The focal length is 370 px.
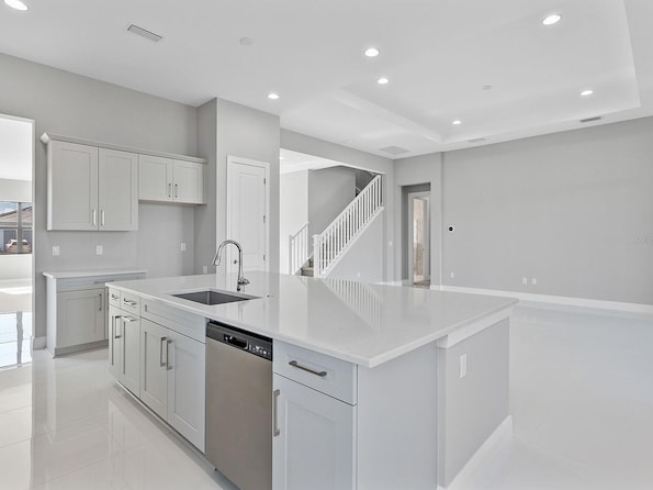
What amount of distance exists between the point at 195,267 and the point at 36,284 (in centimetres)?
191

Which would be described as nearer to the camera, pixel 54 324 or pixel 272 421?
pixel 272 421

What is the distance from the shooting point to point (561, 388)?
10.5 ft

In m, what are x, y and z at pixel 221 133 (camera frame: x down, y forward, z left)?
(-1.58, 5.23, 1.49)

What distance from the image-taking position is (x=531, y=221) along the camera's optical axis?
7525 millimetres

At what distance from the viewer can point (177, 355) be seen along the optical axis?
2.25 metres

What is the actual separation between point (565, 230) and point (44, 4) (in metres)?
8.22

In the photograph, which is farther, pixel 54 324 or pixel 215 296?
pixel 54 324

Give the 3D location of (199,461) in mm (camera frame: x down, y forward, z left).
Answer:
(1246, 2151, 733)

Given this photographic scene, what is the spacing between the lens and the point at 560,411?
2.80 m

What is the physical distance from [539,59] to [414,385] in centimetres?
448

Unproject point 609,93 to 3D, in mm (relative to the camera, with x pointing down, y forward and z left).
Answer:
(-2205, 5400, -4130)

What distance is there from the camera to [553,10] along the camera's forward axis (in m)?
3.38

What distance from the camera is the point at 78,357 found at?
4.02 meters

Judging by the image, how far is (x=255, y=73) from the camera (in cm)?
438

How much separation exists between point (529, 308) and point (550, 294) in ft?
2.93

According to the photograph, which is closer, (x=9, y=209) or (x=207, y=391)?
(x=207, y=391)

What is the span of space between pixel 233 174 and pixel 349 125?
251 cm

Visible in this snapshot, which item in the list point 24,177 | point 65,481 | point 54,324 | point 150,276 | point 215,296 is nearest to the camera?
point 65,481

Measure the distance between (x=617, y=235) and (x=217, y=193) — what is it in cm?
682

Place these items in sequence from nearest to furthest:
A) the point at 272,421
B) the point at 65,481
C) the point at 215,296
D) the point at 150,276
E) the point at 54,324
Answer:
the point at 272,421 → the point at 65,481 → the point at 215,296 → the point at 54,324 → the point at 150,276

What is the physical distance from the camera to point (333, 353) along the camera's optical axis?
1326mm

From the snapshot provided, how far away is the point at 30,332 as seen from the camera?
4.95 meters
